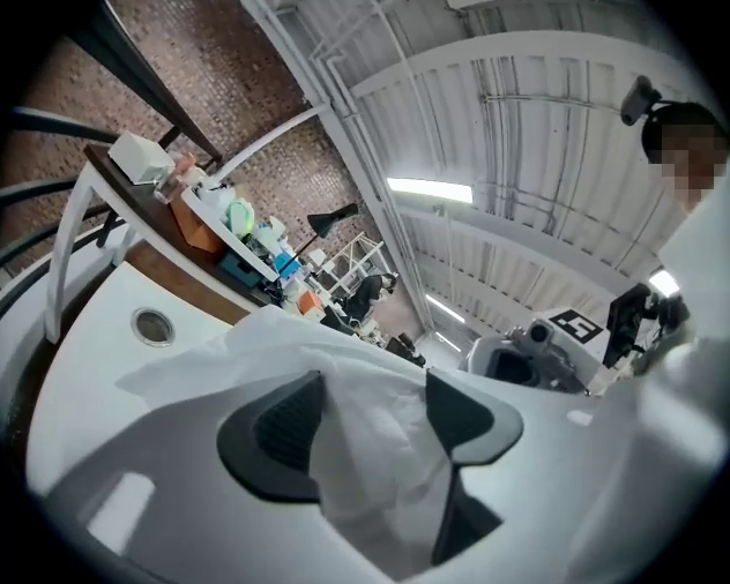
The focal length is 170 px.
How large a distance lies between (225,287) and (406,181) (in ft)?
6.831

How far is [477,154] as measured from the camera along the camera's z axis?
138.4 cm

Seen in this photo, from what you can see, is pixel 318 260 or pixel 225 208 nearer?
pixel 225 208

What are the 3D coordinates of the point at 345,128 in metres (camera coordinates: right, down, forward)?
(-0.303, -2.476, 2.054)

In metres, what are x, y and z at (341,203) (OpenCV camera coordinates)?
(-0.404, -1.493, 2.751)

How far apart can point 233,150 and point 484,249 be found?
383.5 cm

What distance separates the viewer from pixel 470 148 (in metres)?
1.387

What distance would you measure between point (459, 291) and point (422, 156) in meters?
3.208

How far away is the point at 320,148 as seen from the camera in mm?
2086

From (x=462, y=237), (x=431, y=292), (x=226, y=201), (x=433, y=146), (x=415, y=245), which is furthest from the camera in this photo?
(x=431, y=292)

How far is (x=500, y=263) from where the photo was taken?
2.363 m

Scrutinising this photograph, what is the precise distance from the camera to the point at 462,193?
4.508 ft

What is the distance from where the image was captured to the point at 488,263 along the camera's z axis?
8.550ft

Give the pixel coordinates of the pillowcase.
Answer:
(377, 458)

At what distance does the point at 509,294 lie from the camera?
8.745ft

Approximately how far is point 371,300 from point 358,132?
231.7 centimetres

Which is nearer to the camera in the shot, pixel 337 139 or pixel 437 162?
pixel 437 162

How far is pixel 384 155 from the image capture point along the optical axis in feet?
7.949
